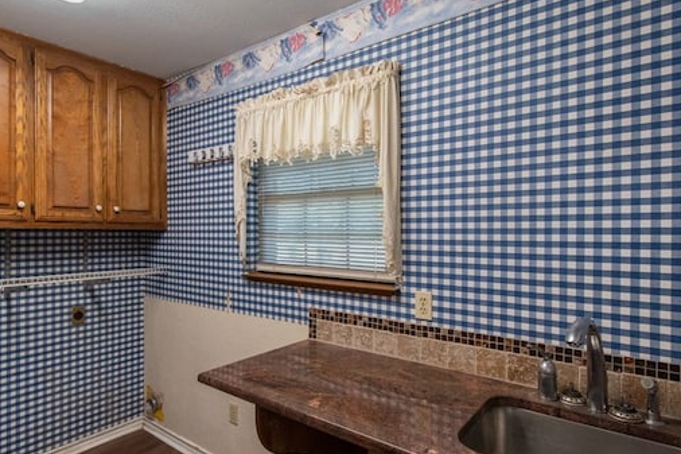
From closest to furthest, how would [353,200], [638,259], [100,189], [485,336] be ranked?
[638,259], [485,336], [353,200], [100,189]

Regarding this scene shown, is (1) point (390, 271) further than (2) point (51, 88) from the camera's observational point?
No

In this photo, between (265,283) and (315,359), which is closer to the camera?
(315,359)

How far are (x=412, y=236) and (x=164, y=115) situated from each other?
1894mm

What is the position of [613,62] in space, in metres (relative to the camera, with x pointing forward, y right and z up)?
(1.34, 0.80, 0.48)

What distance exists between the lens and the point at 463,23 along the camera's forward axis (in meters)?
1.60

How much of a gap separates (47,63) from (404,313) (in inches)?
84.2

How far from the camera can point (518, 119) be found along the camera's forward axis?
149cm

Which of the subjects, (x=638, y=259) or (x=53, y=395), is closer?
(x=638, y=259)

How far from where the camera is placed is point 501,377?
1467 millimetres

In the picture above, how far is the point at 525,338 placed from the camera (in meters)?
1.45

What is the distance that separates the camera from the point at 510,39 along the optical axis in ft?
4.95

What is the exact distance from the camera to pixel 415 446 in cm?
101

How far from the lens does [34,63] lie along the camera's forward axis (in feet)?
6.87

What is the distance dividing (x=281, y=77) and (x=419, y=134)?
83 centimetres

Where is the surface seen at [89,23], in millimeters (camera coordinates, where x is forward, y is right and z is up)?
(1979, -1165, 939)

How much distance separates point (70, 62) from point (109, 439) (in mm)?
2255

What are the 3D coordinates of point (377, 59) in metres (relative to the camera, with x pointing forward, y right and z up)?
(1.82, 0.15, 0.68)

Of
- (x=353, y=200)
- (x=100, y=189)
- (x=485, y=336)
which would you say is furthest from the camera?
(x=100, y=189)

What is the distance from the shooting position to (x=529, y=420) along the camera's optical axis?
1.31 m

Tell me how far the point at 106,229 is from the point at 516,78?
7.66ft

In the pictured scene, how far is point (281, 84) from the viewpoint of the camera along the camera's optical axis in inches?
84.2

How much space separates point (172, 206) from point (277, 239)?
0.87 metres
